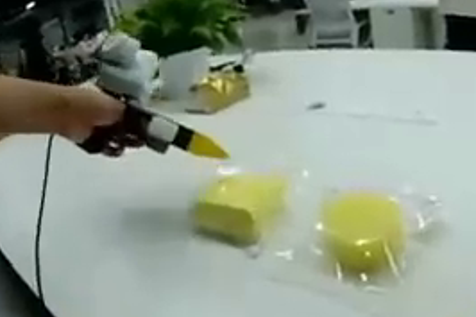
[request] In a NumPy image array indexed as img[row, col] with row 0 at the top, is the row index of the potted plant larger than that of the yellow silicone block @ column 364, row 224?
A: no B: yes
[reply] A
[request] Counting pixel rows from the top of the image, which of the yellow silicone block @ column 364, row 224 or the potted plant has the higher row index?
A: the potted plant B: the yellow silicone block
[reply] B
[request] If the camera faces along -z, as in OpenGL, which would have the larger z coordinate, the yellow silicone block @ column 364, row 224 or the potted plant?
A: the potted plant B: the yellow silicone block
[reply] B
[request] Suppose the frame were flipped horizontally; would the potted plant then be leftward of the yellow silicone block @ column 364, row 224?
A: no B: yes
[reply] A
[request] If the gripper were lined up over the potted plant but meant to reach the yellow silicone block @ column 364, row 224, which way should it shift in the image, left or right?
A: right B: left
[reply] A
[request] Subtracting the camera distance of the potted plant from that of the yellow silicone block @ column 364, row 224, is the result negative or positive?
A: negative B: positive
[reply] A
